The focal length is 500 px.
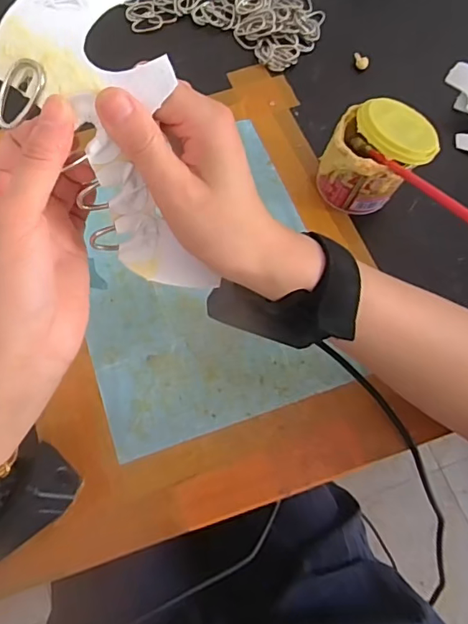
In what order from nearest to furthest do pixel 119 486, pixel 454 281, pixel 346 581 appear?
pixel 119 486 < pixel 454 281 < pixel 346 581

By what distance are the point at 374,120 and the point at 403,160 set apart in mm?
37

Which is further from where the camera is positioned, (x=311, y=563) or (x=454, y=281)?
(x=311, y=563)

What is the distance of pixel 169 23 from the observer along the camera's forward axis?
491 mm

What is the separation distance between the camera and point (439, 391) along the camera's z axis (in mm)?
331

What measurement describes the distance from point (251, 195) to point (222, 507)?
0.757ft

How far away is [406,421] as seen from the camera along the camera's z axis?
394 millimetres

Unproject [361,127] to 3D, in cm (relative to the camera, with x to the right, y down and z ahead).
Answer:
(9.7, -14.4, 38.0)

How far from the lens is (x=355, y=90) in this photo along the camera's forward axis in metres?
0.49

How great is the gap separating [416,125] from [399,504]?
887 millimetres

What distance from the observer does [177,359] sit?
0.39 meters

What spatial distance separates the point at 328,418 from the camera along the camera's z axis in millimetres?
393

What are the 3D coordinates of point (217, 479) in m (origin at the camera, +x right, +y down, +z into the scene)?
(-0.015, 0.112, 0.375)

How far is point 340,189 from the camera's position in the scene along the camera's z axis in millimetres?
419

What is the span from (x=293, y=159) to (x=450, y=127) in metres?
0.16

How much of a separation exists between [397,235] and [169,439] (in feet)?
0.87

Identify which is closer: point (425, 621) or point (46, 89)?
point (46, 89)

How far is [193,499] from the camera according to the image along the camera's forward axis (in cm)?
37.2

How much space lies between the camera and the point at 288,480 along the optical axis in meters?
0.38

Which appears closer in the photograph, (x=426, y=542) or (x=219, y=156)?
(x=219, y=156)

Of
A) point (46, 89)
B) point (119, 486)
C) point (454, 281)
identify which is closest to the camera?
point (46, 89)

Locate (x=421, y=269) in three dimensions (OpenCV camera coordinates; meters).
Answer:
(0.158, -0.041, 0.456)

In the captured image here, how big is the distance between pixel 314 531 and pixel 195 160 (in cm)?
43.1
